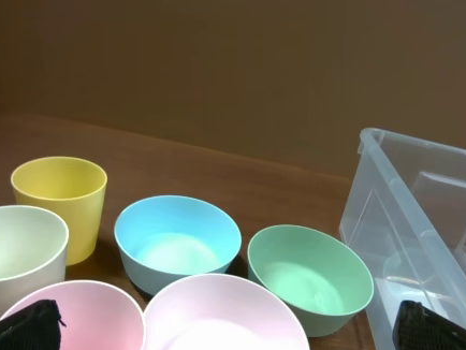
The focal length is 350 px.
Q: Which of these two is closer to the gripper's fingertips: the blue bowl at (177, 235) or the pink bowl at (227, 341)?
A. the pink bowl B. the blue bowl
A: A
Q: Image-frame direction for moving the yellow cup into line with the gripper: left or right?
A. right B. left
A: A
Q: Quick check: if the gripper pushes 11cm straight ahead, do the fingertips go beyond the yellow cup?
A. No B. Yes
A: A
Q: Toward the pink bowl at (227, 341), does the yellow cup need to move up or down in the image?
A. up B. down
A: B
